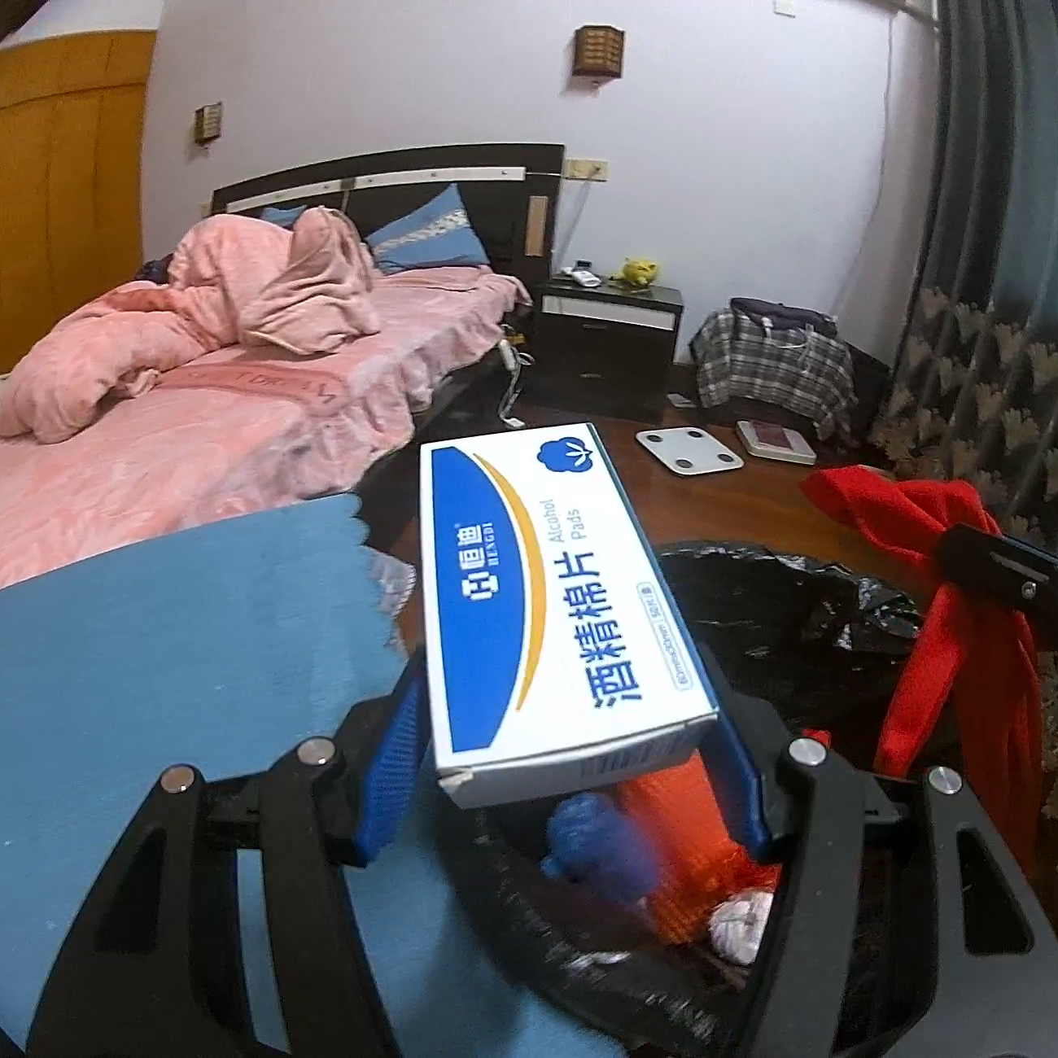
Operator: Does the alcohol-pad box at (550,602) measure less than 100mm from side to side?
Robot: yes
Operator: Which object, the bin at (770,602) or the alcohol-pad box at (550,602), has more distance to the camera?
Robot: the bin
